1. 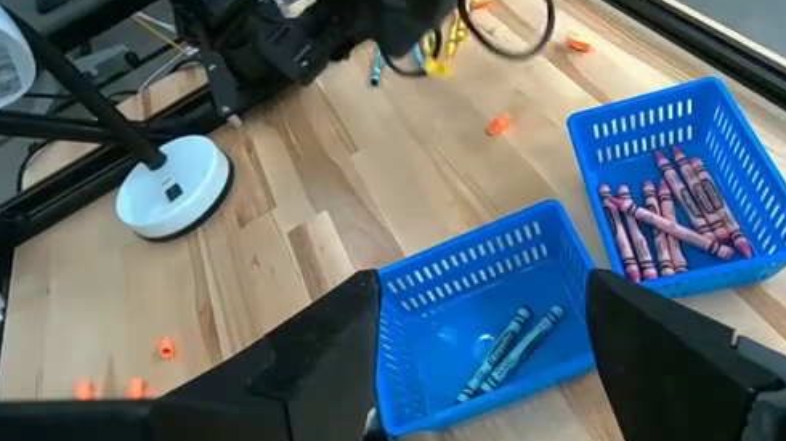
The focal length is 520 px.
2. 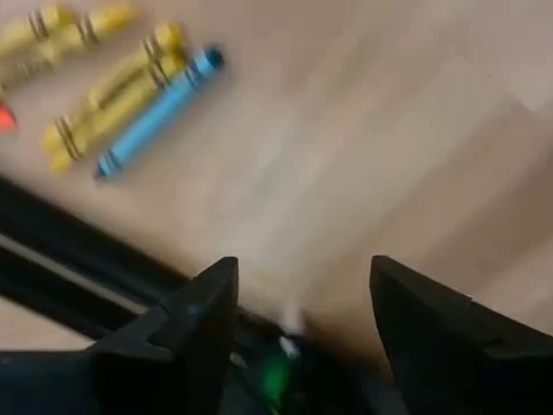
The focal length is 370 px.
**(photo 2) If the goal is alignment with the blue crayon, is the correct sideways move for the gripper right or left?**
left

